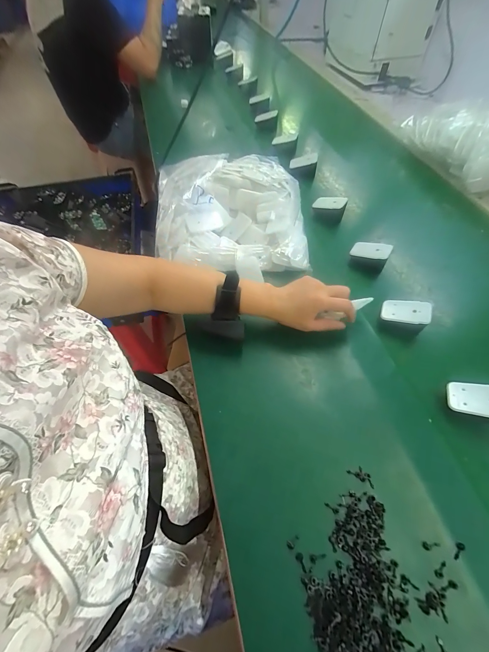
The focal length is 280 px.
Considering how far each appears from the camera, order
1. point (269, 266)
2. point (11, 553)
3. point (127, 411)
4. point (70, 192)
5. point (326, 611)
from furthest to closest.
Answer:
point (70, 192) > point (269, 266) > point (326, 611) > point (127, 411) > point (11, 553)

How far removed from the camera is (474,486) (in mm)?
335

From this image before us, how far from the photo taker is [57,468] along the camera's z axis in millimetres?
191

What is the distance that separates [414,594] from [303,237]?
512 mm

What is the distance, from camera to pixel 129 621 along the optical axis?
0.31m

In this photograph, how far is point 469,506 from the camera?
326 mm

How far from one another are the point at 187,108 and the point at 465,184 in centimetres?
77.2

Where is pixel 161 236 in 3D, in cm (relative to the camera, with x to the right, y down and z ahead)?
(-15.2, -16.5, 51.5)

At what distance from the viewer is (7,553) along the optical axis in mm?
149

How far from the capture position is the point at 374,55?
0.82m

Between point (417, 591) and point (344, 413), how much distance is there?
187 mm

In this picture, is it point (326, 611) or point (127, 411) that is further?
point (326, 611)

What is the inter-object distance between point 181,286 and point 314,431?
270mm

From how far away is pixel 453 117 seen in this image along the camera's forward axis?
2.041 ft

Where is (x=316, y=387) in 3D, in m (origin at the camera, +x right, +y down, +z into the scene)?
(0.105, 0.090, 0.409)

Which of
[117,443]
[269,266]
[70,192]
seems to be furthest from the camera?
[70,192]

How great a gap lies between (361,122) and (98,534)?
1142mm

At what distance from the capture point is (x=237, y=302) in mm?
409

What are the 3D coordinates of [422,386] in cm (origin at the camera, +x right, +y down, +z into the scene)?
(25.8, 8.8, 40.8)

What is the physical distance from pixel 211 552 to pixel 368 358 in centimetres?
37.0

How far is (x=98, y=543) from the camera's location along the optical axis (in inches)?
7.28

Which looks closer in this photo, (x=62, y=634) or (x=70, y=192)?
(x=62, y=634)
